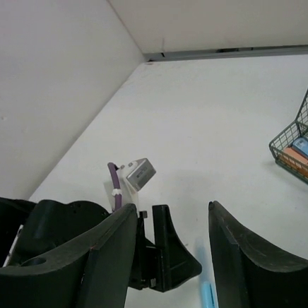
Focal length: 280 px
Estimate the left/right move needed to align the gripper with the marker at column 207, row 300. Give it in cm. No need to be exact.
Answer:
4 cm right
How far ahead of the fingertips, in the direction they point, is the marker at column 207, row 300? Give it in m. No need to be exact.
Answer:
0.03 m
